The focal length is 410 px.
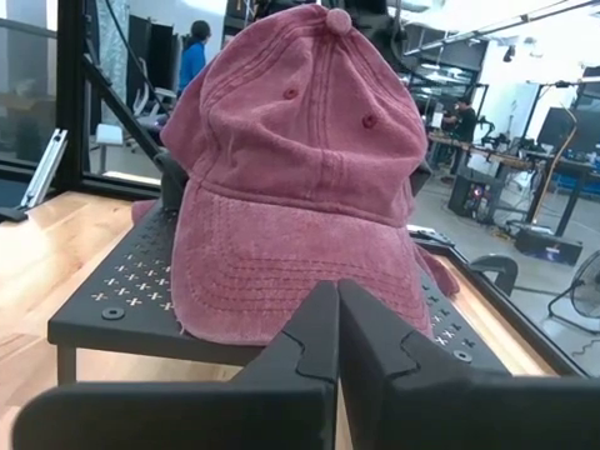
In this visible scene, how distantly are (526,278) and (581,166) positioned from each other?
155.0 centimetres

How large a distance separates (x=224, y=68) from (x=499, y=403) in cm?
24.6

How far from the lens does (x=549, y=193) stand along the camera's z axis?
4.420m

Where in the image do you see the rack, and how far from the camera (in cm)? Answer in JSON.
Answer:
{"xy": [121, 294], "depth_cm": 19.6}

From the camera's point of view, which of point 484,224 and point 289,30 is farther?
point 484,224

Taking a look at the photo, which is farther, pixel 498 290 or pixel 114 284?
pixel 498 290

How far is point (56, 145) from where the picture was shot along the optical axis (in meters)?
0.668

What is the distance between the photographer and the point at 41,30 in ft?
5.292

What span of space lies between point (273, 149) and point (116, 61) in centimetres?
558.9

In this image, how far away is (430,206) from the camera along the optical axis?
524.6cm

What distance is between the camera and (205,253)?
198mm

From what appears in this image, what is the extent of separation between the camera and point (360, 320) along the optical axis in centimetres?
7.9

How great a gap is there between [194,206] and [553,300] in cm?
342.1

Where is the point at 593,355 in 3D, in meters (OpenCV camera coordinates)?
(1.745, 0.778, 2.392)

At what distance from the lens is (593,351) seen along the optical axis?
8.010 feet

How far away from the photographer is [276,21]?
0.252 meters

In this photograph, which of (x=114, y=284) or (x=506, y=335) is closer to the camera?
(x=114, y=284)

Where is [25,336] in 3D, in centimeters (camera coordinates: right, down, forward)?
(-24.0, 9.8, 34.8)
